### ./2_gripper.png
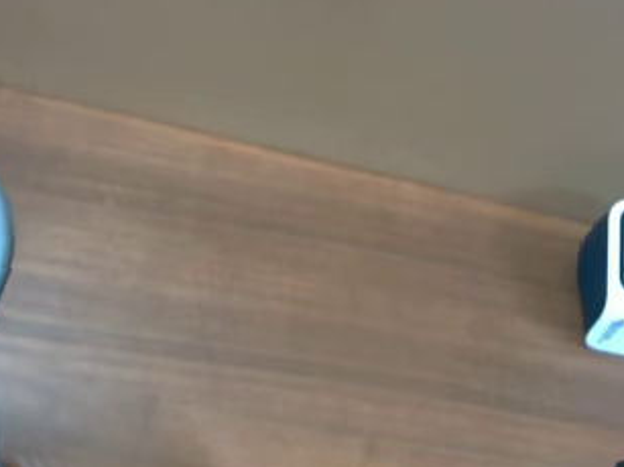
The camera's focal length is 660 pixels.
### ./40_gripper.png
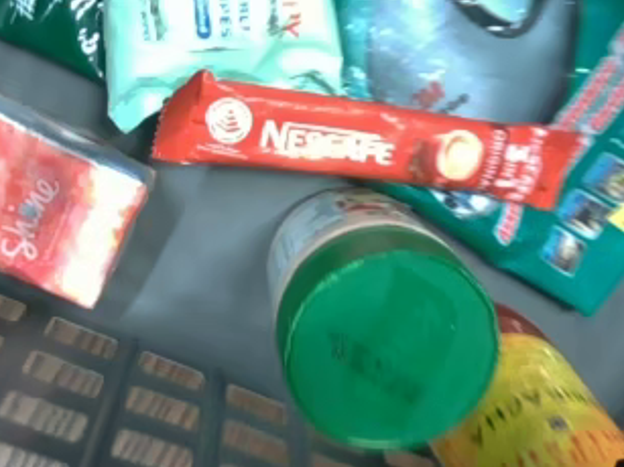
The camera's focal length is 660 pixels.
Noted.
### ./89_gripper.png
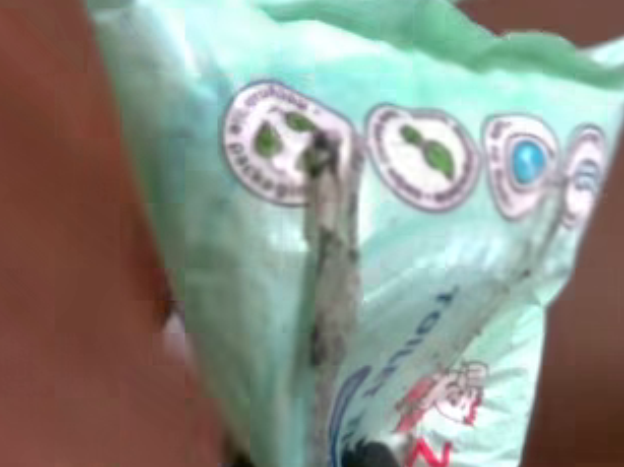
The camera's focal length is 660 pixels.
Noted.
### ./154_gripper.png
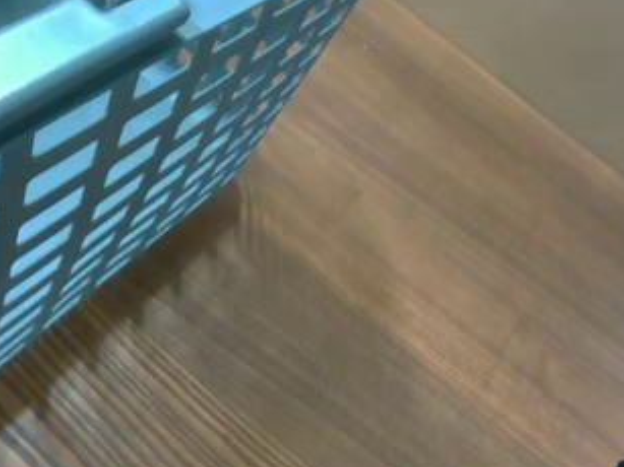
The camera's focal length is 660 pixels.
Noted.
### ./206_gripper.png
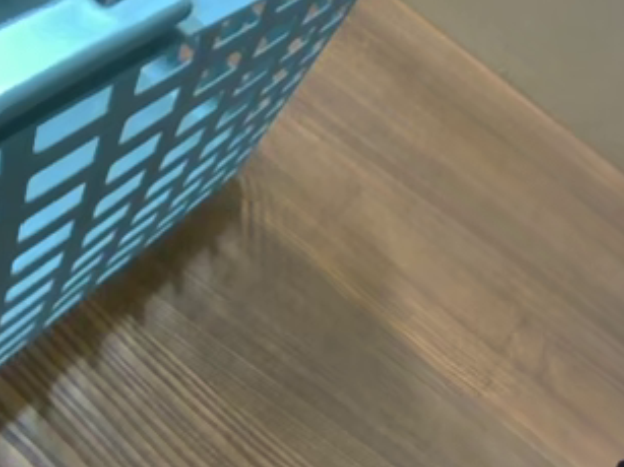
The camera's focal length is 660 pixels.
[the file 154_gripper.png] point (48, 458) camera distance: 13.5 in
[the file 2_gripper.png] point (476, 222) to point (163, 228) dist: 12.2 in
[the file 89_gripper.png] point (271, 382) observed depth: 2.9 in
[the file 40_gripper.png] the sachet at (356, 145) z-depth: 9.0 in
